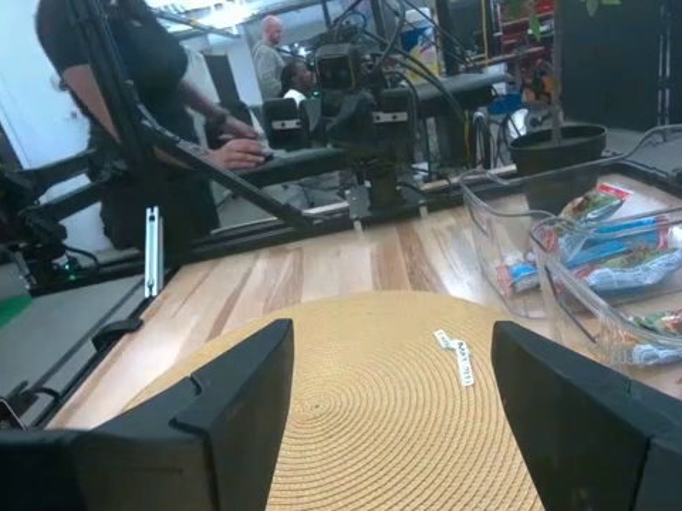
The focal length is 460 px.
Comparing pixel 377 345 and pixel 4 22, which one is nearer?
pixel 377 345

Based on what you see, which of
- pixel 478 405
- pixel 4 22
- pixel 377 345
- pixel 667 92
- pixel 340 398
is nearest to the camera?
pixel 478 405

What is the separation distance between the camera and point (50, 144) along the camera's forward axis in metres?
3.530

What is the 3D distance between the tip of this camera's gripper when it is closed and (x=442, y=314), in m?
0.353

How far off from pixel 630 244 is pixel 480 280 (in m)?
0.147

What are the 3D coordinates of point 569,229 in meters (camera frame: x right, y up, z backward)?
(0.234, 0.027, -0.467)

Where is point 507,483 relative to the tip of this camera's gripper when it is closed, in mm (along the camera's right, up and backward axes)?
(84, -112, -153)

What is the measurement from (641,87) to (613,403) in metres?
4.622

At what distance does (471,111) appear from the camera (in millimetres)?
1229

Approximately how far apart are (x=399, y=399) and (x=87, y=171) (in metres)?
0.746

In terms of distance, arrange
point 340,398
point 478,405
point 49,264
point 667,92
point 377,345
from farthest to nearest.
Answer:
point 667,92 → point 49,264 → point 377,345 → point 340,398 → point 478,405

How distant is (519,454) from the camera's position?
27.8cm

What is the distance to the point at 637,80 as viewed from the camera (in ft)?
12.292

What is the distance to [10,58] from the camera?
10.866 feet

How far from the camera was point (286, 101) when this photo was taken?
1.876ft

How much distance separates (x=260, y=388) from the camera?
3.05 inches

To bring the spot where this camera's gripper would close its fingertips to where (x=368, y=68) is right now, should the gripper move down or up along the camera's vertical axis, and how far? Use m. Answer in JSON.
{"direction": "up", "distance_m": 0.256}

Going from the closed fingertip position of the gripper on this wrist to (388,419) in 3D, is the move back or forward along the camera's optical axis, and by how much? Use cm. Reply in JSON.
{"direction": "forward", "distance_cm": 22.3}

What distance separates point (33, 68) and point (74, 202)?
11.145 feet

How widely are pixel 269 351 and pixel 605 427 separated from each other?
0.184ft

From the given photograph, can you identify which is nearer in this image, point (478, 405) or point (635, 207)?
point (478, 405)

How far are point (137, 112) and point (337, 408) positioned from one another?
568 millimetres

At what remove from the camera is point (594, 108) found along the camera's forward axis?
4.179 meters

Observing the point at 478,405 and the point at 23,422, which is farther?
the point at 23,422

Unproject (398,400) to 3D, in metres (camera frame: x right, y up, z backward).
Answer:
(0.044, -0.111, -0.349)

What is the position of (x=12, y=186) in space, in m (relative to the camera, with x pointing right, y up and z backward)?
(-0.542, 0.113, -0.767)

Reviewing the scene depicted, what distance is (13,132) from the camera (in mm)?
3361
